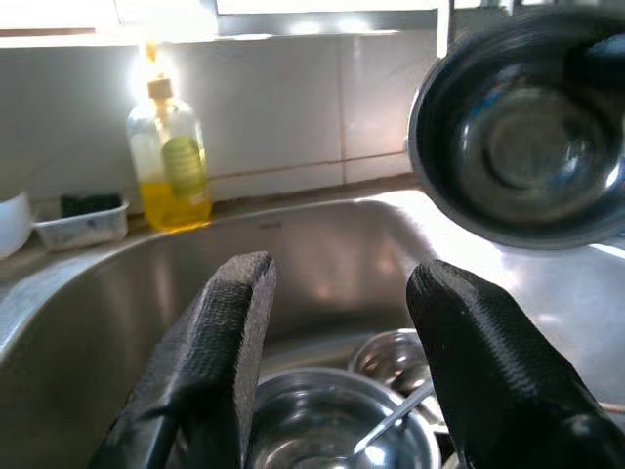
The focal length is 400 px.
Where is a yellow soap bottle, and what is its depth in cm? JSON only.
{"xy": [163, 131], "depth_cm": 40.9}
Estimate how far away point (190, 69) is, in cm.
45.5
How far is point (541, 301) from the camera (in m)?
0.40
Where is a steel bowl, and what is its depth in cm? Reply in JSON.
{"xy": [313, 412], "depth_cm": 36.0}
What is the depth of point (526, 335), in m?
0.06
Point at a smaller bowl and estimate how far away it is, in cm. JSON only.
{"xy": [392, 359], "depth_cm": 45.0}
